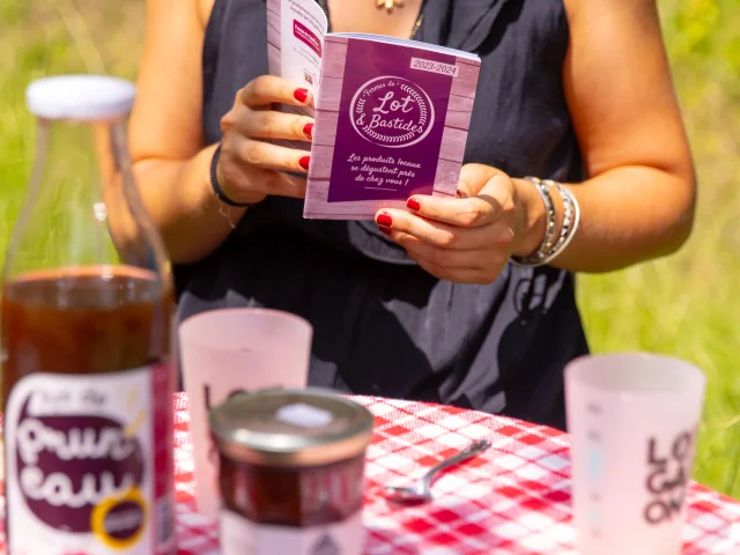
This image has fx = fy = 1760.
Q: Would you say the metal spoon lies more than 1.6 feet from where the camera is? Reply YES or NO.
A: YES
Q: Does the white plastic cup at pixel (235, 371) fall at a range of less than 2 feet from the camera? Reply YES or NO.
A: NO
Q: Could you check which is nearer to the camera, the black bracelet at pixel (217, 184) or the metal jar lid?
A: the metal jar lid
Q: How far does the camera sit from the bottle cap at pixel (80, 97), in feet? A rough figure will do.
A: 3 feet
